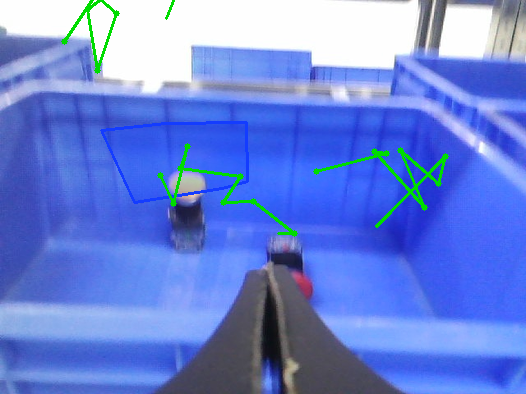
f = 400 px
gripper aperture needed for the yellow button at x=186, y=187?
about 3.8cm
